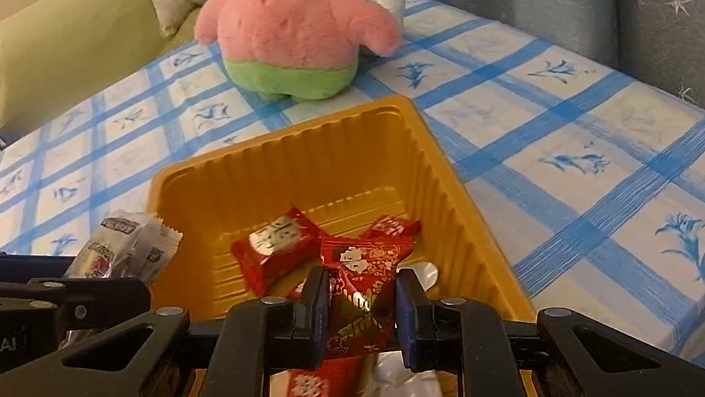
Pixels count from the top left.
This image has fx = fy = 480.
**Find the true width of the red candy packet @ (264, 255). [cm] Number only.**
3.6

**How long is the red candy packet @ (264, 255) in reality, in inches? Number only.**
2.5

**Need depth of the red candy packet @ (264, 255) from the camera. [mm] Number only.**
327

